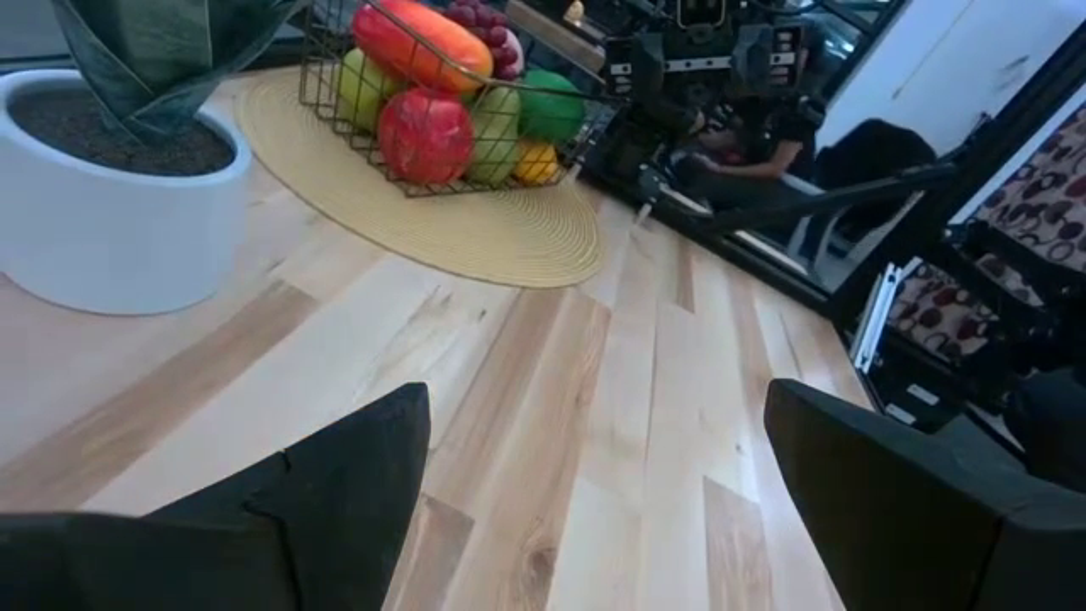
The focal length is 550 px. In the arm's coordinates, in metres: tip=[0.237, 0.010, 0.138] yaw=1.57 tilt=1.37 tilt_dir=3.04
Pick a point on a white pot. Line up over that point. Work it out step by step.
White pot: pixel (119, 238)
Going straight down, the gripper lands: below the picture
Offset right in the picture ≈ -0.160 m
Offset up in the picture ≈ 0.128 m
Picture right, in the arm's axes = (cos(yaw), sin(yaw)) = (cos(1.57), sin(1.57)) = (0.001, 1.000)
Picture up, in the arm's axes = (-sin(yaw), cos(yaw)) = (-1.000, 0.001)
Move = offset right · picture right + offset up · picture up = -0.160 · (0.001, 1.000) + 0.128 · (-1.000, 0.001) = (-0.128, -0.160) m
New position = tip + move = (0.237, 0.010) + (-0.128, -0.160) = (0.109, -0.150) m
Length of the move = √((-0.128)² + (-0.160)²) = 0.205 m
Lined up before the move (within 0.02 m)? 0.205 ≥ 0.02, so no
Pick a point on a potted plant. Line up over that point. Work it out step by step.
Potted plant: pixel (126, 162)
Going straight down, the gripper lands: below the picture
Offset right in the picture ≈ -0.170 m
Offset up in the picture ≈ 0.145 m
Picture right, in the arm's axes = (cos(yaw), sin(yaw)) = (cos(1.57), sin(1.57)) = (0.001, 1.000)
Picture up, in the arm's axes = (-sin(yaw), cos(yaw)) = (-1.000, 0.001)
Move = offset right · picture right + offset up · picture up = -0.170 · (0.001, 1.000) + 0.145 · (-1.000, 0.001) = (-0.145, -0.170) m
New position = tip + move = (0.237, 0.010) + (-0.145, -0.170) = (0.092, -0.160) m
Length of the move = √((-0.145)² + (-0.170)²) = 0.223 m
Lined up before the move (within 0.02 m)? 0.223 ≥ 0.02, so no
